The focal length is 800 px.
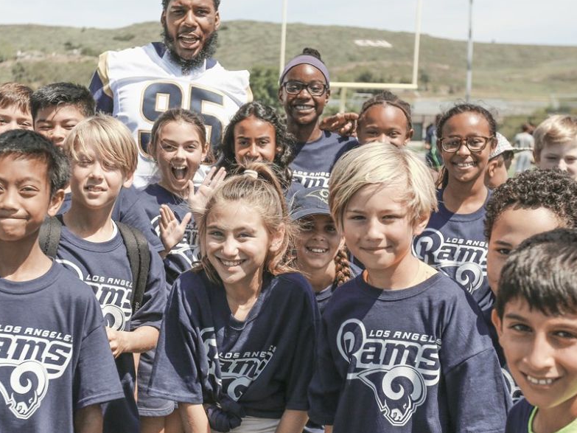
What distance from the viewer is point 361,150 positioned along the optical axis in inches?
103

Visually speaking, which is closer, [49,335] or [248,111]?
[49,335]

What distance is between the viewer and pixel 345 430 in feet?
8.02

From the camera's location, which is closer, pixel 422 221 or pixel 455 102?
pixel 422 221

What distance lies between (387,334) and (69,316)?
3.10ft

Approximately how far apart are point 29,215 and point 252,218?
0.78 metres

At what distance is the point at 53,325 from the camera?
2.32 meters

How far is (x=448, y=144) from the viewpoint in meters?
3.57

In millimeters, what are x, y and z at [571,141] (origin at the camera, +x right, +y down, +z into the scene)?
(1475, -394, 4346)

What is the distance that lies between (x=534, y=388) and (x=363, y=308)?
0.75 meters

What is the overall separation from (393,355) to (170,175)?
1.63 m

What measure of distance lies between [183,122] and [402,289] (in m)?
1.64

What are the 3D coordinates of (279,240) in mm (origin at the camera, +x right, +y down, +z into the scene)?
(-32, 86, 2860)

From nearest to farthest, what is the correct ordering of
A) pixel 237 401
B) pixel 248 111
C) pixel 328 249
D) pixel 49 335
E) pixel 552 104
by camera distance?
pixel 49 335 → pixel 237 401 → pixel 328 249 → pixel 248 111 → pixel 552 104

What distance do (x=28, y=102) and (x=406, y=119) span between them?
2.08 meters

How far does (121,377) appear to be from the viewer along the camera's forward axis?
9.87 feet

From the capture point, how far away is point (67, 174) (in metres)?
2.56

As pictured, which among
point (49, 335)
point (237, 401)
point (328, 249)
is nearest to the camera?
point (49, 335)

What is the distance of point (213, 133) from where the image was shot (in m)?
4.33

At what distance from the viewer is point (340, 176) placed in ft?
8.49

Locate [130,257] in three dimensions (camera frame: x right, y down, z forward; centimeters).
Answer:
(-59, 15, 294)

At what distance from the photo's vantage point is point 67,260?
2843 mm

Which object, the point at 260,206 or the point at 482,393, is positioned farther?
the point at 260,206
